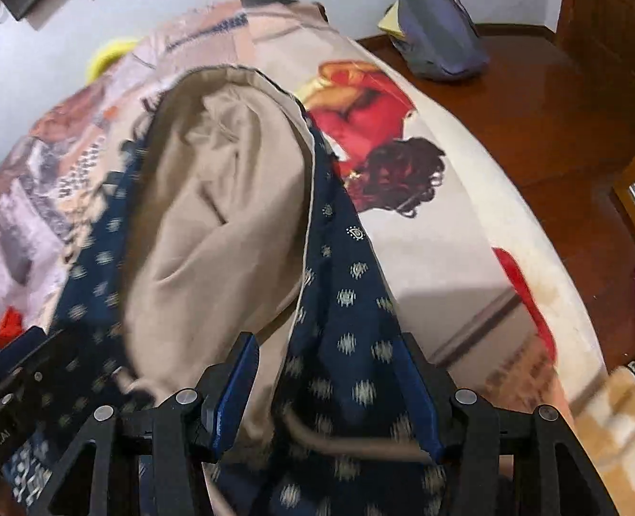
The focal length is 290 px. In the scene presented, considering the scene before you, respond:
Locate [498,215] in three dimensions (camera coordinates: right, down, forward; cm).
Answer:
(12.9, -3.1, 18.0)

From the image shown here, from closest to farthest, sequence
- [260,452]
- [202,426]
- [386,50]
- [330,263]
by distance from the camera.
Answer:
1. [202,426]
2. [260,452]
3. [330,263]
4. [386,50]

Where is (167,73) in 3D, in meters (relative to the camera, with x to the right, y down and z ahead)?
(-0.166, -0.205, 0.248)

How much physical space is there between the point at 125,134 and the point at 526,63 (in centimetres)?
149.8

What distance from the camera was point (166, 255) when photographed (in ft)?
0.51

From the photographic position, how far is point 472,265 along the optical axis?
0.16 meters

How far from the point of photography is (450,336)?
14.5cm

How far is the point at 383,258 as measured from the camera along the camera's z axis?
17.9cm

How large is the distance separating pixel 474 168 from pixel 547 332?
0.437 ft

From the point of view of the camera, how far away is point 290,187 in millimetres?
166

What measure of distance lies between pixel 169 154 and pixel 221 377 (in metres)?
0.19

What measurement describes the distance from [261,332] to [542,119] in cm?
114.0

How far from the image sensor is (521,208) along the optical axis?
19.4 cm

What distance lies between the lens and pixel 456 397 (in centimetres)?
7.1

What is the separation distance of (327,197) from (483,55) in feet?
3.70

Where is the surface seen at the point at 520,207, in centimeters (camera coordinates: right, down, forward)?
(16.3, -4.2, 19.3)

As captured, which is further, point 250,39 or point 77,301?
point 250,39

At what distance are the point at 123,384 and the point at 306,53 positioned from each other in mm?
318

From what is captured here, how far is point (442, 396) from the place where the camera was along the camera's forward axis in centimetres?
7.3

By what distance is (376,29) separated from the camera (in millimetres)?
954

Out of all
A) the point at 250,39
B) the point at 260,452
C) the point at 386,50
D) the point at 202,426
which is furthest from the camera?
the point at 386,50

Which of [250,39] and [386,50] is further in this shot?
[386,50]

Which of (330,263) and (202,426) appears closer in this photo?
(202,426)
